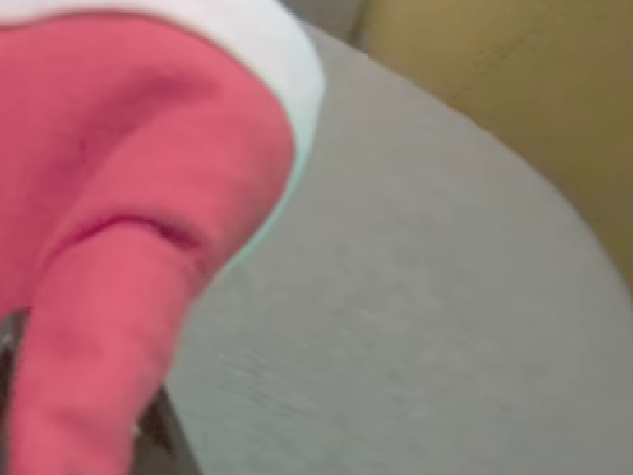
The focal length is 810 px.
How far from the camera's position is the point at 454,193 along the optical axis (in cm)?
33.6

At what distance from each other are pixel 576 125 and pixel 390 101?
0.468 feet

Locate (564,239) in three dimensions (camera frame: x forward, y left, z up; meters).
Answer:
(0.389, -0.099, -0.001)

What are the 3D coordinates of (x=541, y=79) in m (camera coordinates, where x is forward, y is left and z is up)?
(0.450, -0.104, 0.076)

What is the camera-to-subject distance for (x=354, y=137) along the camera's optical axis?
307 mm

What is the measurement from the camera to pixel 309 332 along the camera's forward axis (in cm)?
22.4

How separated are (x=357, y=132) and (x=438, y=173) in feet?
0.143

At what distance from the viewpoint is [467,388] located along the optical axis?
260mm

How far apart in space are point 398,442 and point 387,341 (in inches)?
1.26

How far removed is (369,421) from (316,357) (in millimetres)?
21

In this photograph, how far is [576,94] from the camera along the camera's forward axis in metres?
0.451

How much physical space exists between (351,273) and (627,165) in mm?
274

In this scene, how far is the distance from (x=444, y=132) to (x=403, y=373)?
0.158m

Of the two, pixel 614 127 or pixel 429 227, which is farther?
pixel 614 127

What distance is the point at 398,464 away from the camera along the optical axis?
0.720 feet

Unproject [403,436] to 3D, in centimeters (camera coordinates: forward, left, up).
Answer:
(22.7, -2.1, -5.2)

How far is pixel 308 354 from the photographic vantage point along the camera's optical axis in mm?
219

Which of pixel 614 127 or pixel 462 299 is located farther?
pixel 614 127

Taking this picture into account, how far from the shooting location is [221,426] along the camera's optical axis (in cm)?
18.5

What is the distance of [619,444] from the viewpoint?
0.307m
